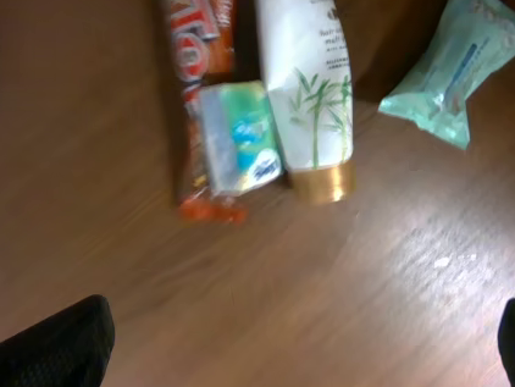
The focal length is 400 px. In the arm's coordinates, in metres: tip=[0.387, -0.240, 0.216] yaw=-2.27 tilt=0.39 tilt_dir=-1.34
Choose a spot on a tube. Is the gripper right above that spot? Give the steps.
Tube: at (305, 68)
Spot straight below the gripper: (242, 193)
Gap right in the image ≈ 0.044 m
Gap up in the image ≈ 0.084 m
Image right, in the arm's axes = (cos(yaw), sin(yaw)) = (cos(-2.27), sin(-2.27)) = (-0.644, -0.765)
Image up, in the arm's axes = (-sin(yaw), cos(yaw)) = (0.765, -0.644)
Move = gap right * image right + gap up * image up = 0.044 * (-0.644, -0.765) + 0.084 * (0.765, -0.644) = (0.036, -0.088) m
Goal = tip + move = (0.387, -0.240) + (0.036, -0.088) = (0.423, -0.328) m
Length of the move = sqrt(0.036^2 + (-0.088)^2) = 0.095 m
Lined up (within 0.02 m)? 0.095 >= 0.02, so no
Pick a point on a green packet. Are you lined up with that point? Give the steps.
Green packet: at (485, 33)
Spot straight below the gripper: (242, 193)
Gap right in the image ≈ 0.185 m
Gap up in the image ≈ 0.115 m
Image right, in the arm's axes = (cos(yaw), sin(yaw)) = (cos(-2.27), sin(-2.27)) = (-0.644, -0.765)
Image up, in the arm's axes = (-sin(yaw), cos(yaw)) = (0.765, -0.644)
Move = gap right * image right + gap up * image up = 0.185 * (-0.644, -0.765) + 0.115 * (0.765, -0.644) = (-0.031, -0.216) m
Goal = tip + move = (0.387, -0.240) + (-0.031, -0.216) = (0.356, -0.456) m
Length of the move = sqrt((-0.031)^2 + (-0.216)^2) = 0.218 m
Lined up (within 0.02 m)? 0.218 >= 0.02, so no
